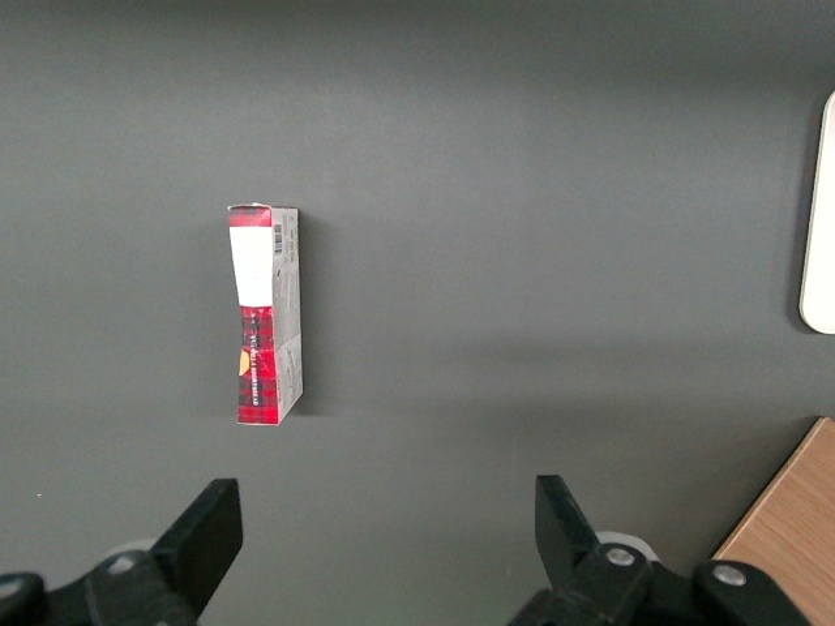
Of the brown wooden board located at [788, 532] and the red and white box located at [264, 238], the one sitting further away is the brown wooden board.
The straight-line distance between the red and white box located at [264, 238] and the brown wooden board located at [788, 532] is 61.6 centimetres.
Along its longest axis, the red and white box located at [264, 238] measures 20.2 centimetres.
